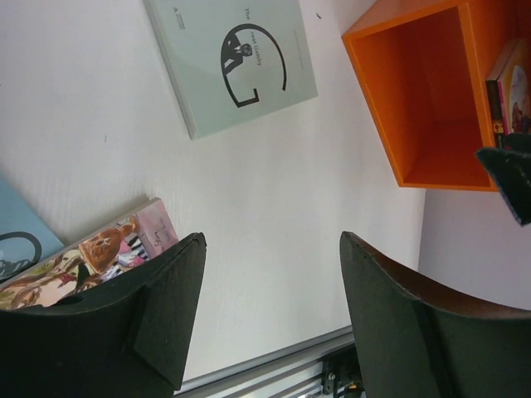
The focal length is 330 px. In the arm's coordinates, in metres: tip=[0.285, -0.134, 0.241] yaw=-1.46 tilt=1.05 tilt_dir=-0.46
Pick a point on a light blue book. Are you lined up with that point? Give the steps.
Light blue book: pixel (236, 54)
Spot straight below the gripper: (115, 210)
Error right in the image ≈ 0.133 m
Error up in the image ≈ 0.179 m
Image right, in the arm's axes = (cos(yaw), sin(yaw)) = (cos(-1.46), sin(-1.46)) = (0.111, -0.994)
Image up, in the arm's axes = (-sin(yaw), cos(yaw)) = (0.994, 0.111)
Move = error right × image right + error up × image up = 0.133 × (0.111, -0.994) + 0.179 × (0.994, 0.111) = (0.193, -0.112) m
New position = tip + move = (0.285, -0.134) + (0.193, -0.112) = (0.478, -0.246) m
Length of the move = √(0.193² + (-0.112)²) = 0.223 m
Lined up (within 0.02 m)? 0.223 ≥ 0.02, so no
